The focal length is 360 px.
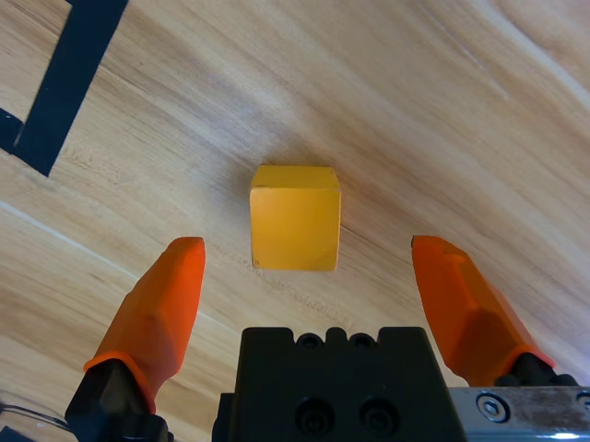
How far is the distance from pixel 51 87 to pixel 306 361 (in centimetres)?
18.2

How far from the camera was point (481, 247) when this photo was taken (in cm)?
20.4

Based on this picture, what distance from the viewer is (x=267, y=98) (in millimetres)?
174

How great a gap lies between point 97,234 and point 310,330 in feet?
0.45

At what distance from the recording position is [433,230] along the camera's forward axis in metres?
0.20

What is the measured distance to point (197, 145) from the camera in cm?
18.3

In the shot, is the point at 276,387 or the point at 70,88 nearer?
the point at 276,387

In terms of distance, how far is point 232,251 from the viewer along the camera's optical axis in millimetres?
206

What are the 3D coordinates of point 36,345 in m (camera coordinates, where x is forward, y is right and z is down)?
(0.235, -0.170, 0.077)

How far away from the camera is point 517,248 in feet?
0.67

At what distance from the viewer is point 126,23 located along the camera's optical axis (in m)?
0.16

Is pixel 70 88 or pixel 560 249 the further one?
pixel 560 249

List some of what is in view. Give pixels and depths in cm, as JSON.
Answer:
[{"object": "yellow cube", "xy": [295, 215], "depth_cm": 15.4}]

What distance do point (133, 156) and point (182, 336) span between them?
0.11m

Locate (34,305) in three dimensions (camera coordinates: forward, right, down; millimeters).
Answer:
(222, -162, 48)

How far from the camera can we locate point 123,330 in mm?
93

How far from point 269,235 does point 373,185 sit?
0.07m

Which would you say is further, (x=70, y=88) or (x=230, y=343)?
(x=230, y=343)
